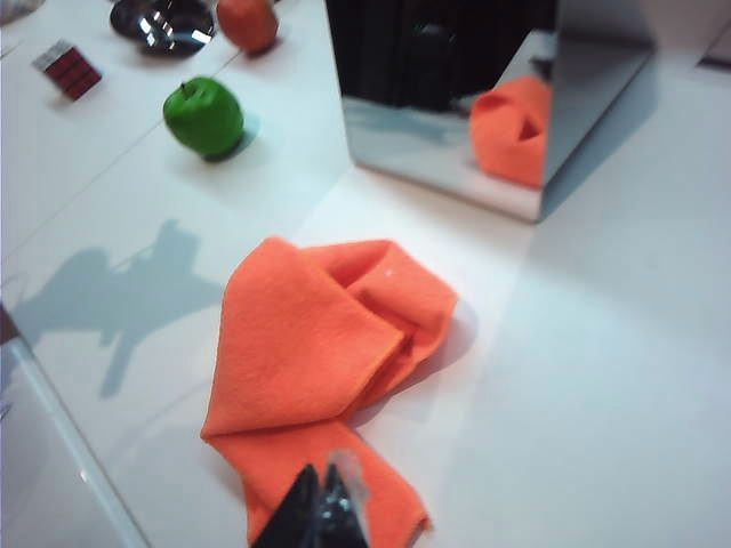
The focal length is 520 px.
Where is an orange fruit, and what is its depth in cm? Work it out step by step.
Pixel: (248, 21)
Opposite edges: (221, 28), (278, 28)
Span in the image = 278 - 221 = 57 px
True span ≈ 7.1 cm
Distance = focal length * true span / span in the image = 520 * 7.1 / 57 = 64.8 cm
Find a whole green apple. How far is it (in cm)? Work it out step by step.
Pixel: (203, 118)
Opposite edges: (181, 143), (232, 92)
Span in the image = sqrt((232 - 181)^2 + (143 - 92)^2) = 72 px
True span ≈ 7.7 cm
Distance = focal length * true span / span in the image = 520 * 7.7 / 72 = 55.6 cm
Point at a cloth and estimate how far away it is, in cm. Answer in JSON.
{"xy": [321, 331], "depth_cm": 35.3}
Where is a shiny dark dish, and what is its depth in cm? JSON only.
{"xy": [163, 18], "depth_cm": 74.9}
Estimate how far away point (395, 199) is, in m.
0.468
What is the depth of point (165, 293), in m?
0.492
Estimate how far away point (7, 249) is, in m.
0.620
